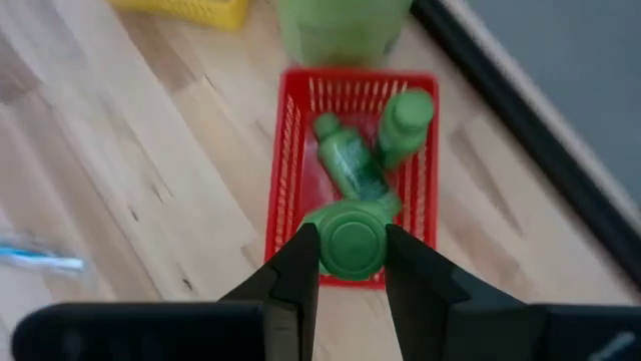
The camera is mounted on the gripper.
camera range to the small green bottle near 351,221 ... 9.7 centimeters
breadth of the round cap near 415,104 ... 2.3 centimeters
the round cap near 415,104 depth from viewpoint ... 18.2 centimeters
